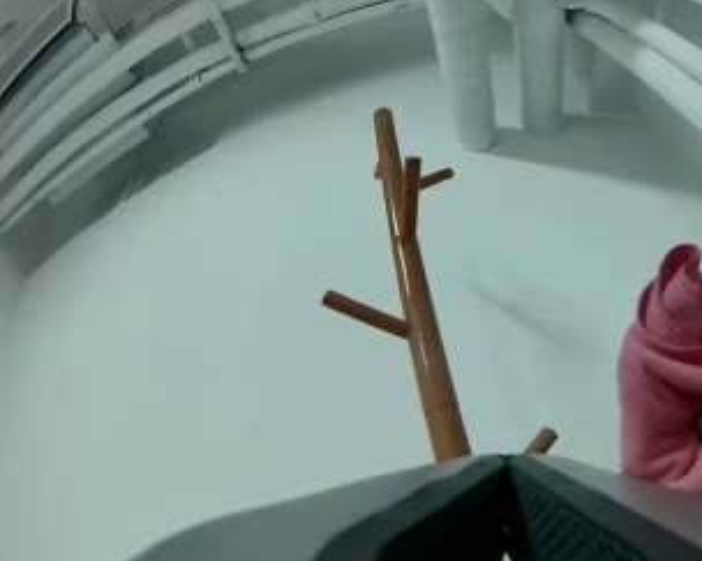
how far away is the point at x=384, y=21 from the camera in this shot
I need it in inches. It's 49.7 inches away.
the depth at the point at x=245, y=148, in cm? Close to 108.9 centimetres.
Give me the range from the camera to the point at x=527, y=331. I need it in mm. 519 millimetres.
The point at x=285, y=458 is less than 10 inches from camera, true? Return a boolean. false
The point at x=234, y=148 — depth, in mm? It's 1116 millimetres away.
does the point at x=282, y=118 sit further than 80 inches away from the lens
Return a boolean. false
